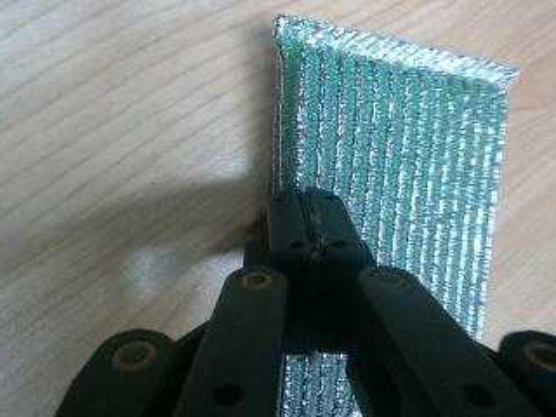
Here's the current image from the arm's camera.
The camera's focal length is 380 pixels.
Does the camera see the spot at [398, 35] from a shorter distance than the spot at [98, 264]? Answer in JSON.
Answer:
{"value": false}
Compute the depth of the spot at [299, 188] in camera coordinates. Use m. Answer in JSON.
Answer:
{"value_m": 0.108}
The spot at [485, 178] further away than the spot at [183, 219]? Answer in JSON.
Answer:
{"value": true}
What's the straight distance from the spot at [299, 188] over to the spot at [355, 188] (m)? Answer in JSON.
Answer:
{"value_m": 0.021}
